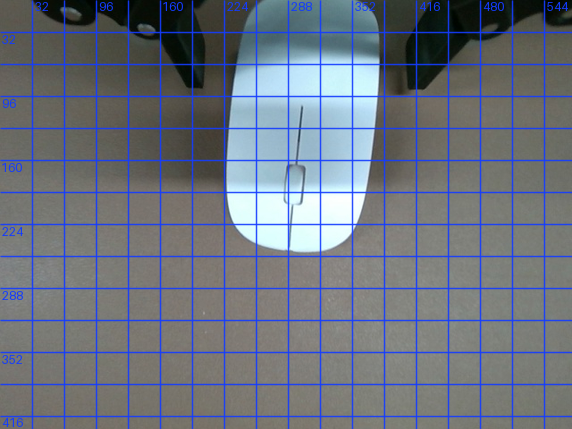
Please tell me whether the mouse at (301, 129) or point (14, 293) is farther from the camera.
point (14, 293)
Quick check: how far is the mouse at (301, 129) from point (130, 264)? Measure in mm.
100 mm
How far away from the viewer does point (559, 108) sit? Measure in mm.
150 mm
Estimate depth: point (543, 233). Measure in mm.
148 mm
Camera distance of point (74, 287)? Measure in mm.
162 mm
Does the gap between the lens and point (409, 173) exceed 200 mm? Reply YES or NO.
NO
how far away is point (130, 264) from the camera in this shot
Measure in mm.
161 mm
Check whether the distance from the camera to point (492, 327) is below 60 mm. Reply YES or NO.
NO
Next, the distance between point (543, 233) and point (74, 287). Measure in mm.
213 mm
